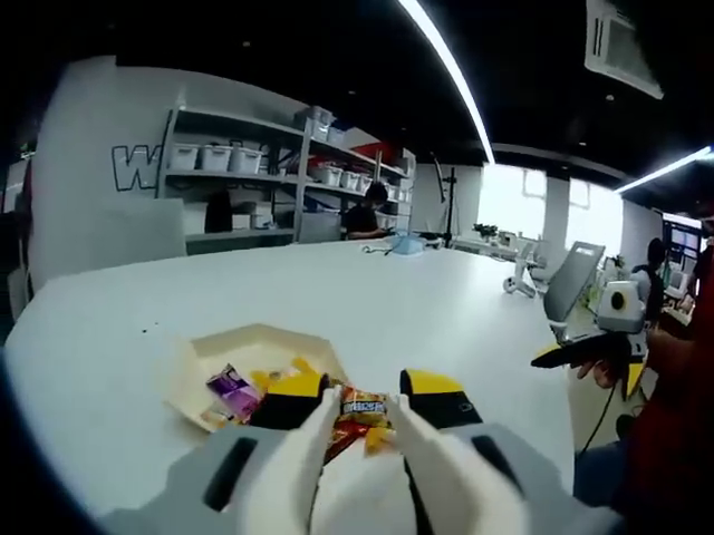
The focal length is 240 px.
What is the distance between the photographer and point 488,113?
272.7 cm

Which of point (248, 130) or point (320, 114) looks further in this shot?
point (320, 114)

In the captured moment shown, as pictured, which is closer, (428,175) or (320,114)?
(320,114)

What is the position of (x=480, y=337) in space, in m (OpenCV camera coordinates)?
(0.231, 0.133, 0.403)

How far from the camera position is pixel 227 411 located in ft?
0.55

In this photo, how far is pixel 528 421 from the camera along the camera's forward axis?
0.18m

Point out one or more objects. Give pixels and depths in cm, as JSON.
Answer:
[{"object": "small wrapped snack", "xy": [358, 408], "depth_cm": 11.7}]

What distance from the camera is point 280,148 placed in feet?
8.69

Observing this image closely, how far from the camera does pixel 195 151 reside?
1.43 meters

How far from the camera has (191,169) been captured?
1.41 meters

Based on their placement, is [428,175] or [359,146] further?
[428,175]

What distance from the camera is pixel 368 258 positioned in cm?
107.6

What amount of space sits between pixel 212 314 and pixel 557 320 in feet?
3.60

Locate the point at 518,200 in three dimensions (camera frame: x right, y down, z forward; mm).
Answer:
(3495, -1527, 4240)

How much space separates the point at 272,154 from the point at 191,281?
8.660 feet

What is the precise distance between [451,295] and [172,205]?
112.1 cm

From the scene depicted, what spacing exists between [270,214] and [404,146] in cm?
349.9

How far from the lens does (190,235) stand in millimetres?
1586
